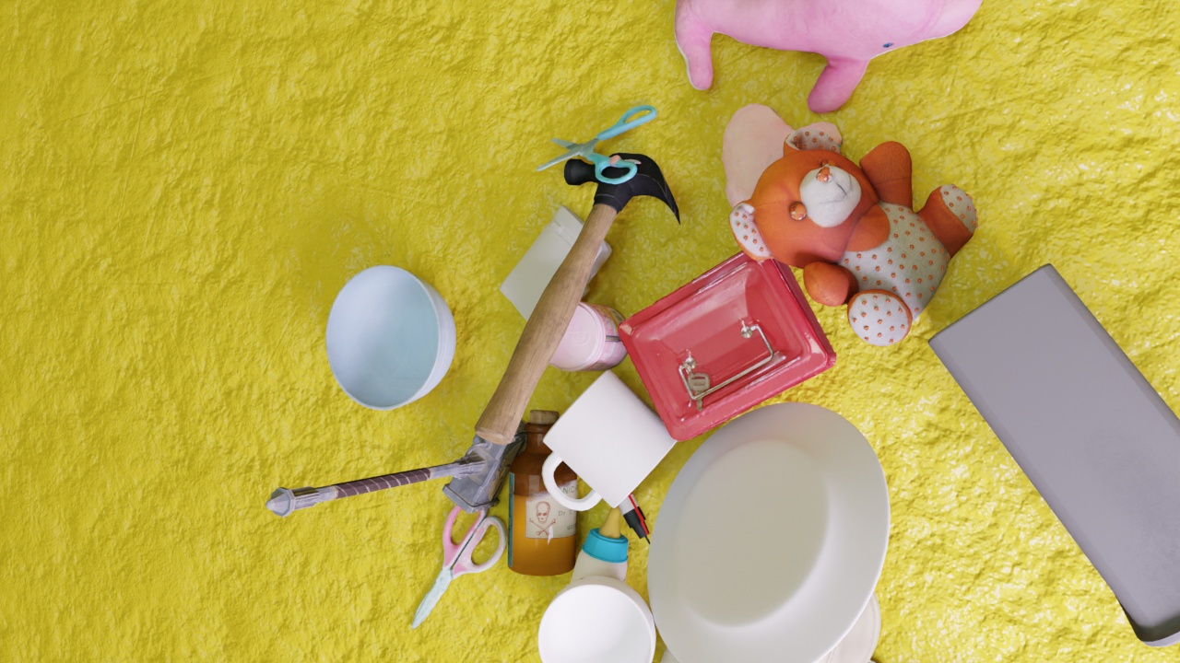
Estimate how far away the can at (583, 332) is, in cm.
81.4
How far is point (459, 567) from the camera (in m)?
0.903
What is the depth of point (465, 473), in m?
0.727
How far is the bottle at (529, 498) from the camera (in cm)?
83.5
